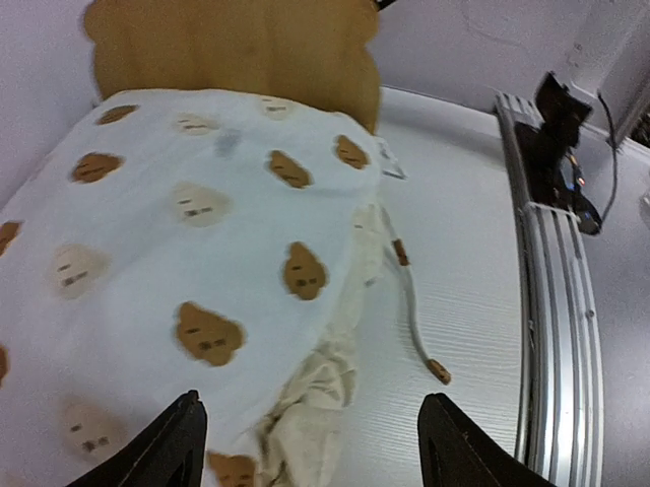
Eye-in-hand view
jaw tips to the headboard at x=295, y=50 forward along the gripper's axis	11.9 inches.
horizontal and vertical TCP correction for the headboard	0.8 inches left / 4.9 inches up.
